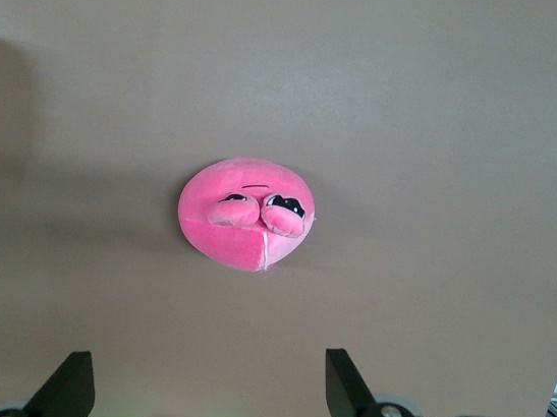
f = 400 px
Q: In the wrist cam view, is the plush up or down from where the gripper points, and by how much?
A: 35 millimetres up
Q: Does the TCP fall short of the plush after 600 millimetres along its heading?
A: No
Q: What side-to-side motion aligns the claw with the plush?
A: 25 millimetres right
